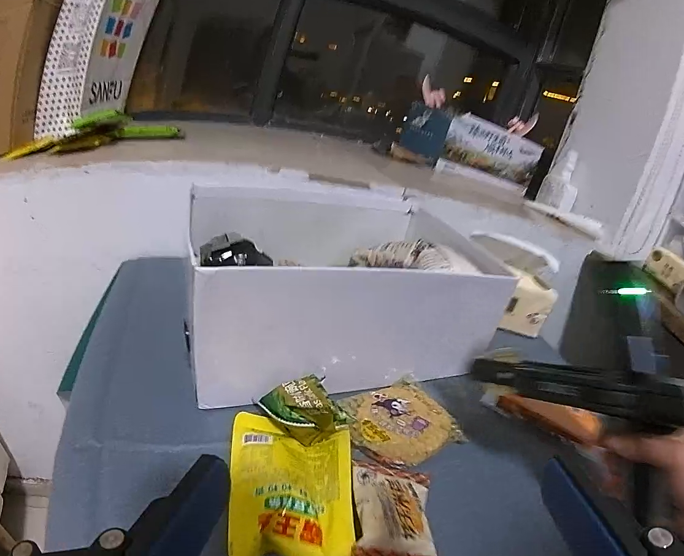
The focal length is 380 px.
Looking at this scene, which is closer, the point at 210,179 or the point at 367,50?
the point at 210,179

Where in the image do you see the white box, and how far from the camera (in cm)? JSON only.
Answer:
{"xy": [346, 321], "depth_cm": 27.8}

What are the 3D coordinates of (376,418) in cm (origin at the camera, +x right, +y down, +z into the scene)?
(2.5, 10.8, 27.5)

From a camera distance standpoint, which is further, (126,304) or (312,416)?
(126,304)

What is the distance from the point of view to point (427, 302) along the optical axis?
0.983 ft

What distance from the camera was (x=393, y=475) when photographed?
0.762ft

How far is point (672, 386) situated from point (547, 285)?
328 millimetres

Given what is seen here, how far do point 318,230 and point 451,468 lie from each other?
0.311 m

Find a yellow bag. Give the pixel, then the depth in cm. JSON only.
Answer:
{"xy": [289, 499], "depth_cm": 19.0}

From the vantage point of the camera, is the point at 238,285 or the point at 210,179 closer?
the point at 238,285

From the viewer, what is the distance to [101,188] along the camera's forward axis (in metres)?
0.409

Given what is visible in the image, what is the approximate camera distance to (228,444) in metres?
0.245

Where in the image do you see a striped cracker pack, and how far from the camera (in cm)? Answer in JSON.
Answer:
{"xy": [393, 512], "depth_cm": 19.6}

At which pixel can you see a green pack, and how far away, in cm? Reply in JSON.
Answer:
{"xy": [297, 407], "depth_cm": 24.8}

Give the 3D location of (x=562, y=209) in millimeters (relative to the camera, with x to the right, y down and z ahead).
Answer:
(542, -195, 824)

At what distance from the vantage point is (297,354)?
27.6cm

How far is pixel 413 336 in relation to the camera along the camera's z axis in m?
0.315

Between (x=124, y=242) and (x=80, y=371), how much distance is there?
0.751ft

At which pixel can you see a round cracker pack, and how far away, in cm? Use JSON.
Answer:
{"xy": [399, 423], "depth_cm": 27.2}

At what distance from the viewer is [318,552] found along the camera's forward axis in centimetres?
16.7

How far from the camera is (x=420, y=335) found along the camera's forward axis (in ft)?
1.045

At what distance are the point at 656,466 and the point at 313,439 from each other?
240 mm
